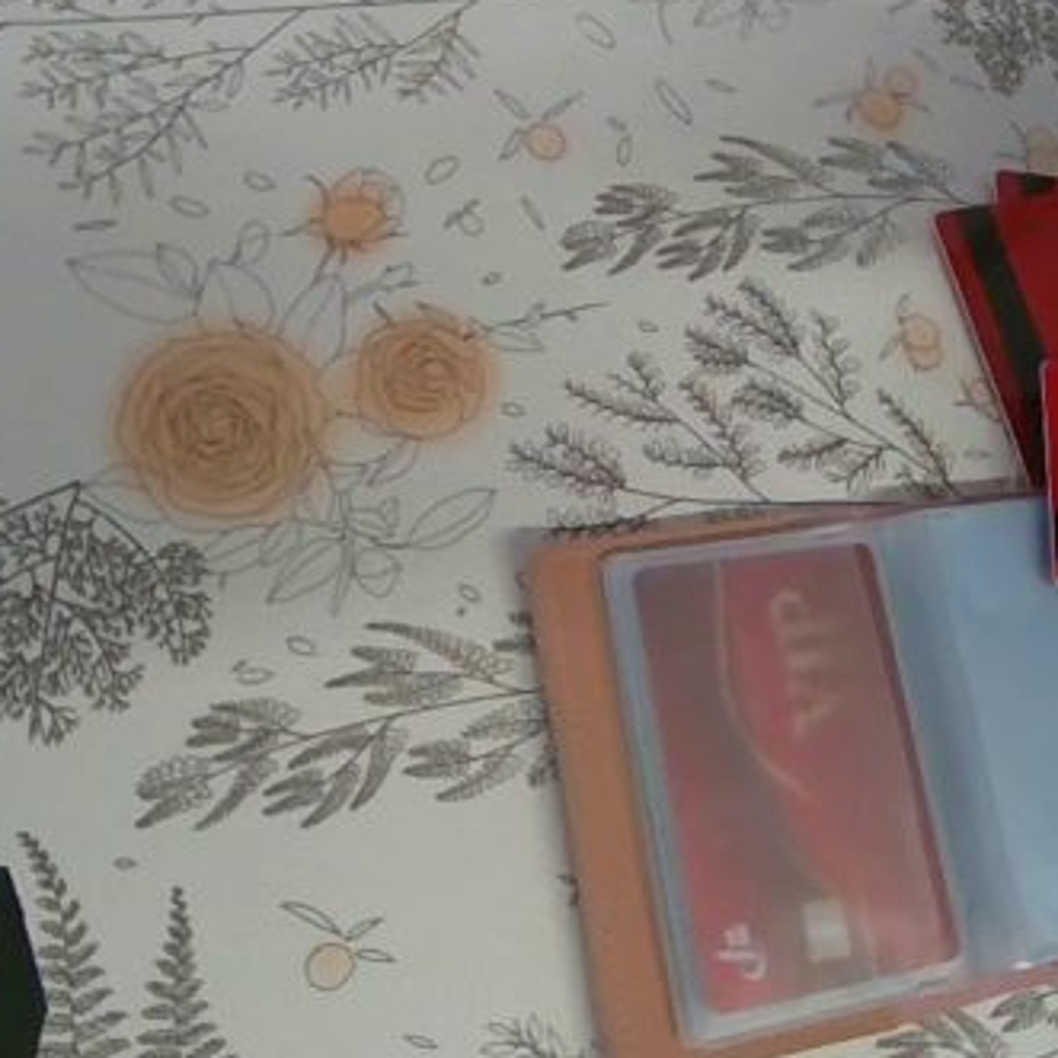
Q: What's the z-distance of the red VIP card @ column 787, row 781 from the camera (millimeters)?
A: 275 mm
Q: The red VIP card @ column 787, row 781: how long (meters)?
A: 0.086 m
